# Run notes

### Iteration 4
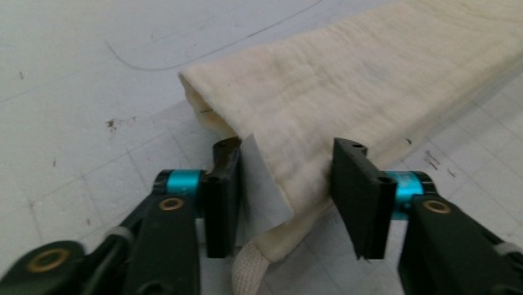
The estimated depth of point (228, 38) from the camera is 15cm.

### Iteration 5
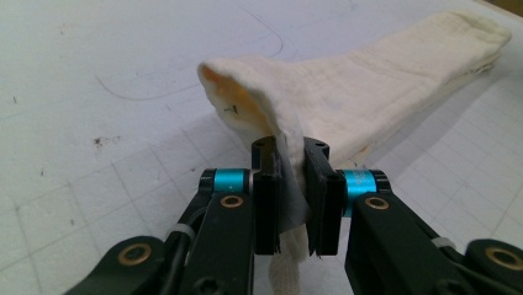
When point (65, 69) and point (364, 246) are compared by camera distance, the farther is point (65, 69).

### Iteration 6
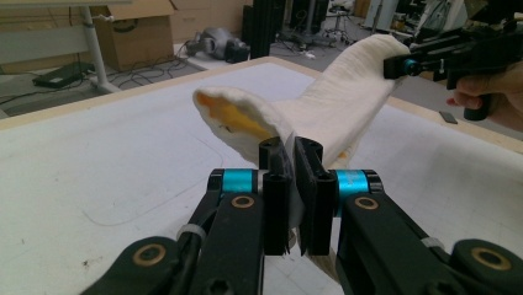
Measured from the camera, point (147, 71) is 228cm away.
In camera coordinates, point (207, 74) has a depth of 54cm.

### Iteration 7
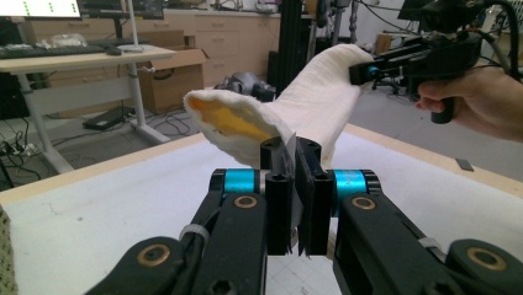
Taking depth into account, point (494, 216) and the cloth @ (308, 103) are 34cm apart.
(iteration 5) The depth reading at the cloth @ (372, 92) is 18cm.
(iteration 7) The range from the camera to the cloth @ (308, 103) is 27cm.
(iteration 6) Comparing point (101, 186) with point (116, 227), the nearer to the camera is point (116, 227).
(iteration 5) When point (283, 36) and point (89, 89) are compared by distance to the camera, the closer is point (89, 89).
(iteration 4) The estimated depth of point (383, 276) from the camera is 10cm.
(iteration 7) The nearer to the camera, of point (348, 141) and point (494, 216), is point (494, 216).
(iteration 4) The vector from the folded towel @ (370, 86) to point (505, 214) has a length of 8cm.
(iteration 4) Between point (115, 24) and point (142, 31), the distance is 2cm.
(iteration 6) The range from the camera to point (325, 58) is 307cm.
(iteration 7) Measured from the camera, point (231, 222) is 6cm away.
